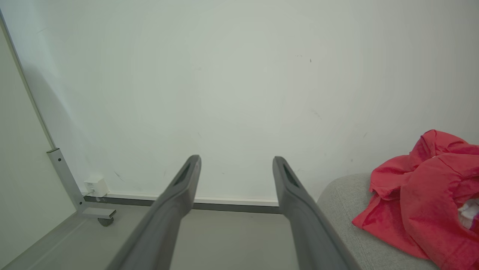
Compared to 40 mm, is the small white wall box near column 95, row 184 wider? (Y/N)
Y
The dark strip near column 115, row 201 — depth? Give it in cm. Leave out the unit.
94.6
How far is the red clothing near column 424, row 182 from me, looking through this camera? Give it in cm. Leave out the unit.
22.3
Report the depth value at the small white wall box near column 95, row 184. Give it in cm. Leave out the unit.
88.3
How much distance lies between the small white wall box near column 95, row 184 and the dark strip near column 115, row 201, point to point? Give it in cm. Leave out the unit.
13.1
